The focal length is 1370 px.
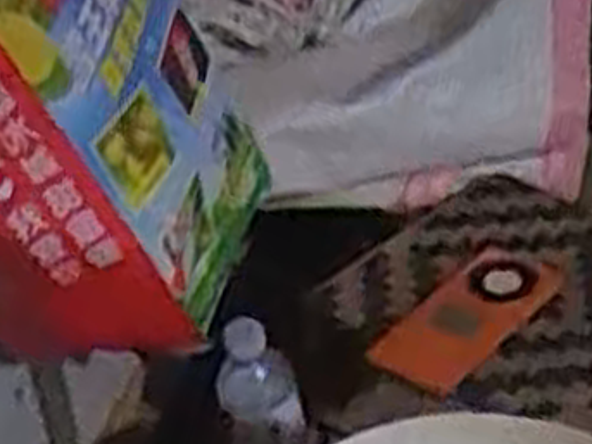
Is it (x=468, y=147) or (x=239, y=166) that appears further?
(x=468, y=147)

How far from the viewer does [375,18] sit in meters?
1.126

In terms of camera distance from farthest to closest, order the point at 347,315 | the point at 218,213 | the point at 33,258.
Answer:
the point at 347,315
the point at 218,213
the point at 33,258

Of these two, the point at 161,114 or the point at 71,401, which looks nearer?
the point at 161,114

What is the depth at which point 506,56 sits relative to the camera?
3.608 ft

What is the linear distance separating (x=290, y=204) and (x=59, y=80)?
0.361 metres

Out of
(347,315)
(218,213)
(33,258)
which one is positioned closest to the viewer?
(33,258)

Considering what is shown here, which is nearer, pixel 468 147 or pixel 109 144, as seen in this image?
pixel 109 144

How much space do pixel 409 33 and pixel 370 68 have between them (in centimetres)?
8.2

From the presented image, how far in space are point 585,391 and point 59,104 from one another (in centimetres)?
40.1

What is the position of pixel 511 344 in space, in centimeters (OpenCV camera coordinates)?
(15.3, 8.7, 96.3)

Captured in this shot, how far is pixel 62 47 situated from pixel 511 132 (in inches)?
16.62

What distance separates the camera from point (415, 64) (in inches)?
42.45

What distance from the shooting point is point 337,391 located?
40.98 inches

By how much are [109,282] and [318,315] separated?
8.80 inches

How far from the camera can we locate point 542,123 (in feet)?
3.610

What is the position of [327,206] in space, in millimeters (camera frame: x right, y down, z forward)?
(25, -13, 1114)

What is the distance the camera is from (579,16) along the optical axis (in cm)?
112.5

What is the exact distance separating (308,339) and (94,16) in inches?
12.73

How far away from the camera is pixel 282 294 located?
1.035m

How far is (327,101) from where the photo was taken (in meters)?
1.024

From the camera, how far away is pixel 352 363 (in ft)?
3.342

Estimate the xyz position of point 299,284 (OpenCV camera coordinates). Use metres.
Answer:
(0.003, 0.047, 1.044)
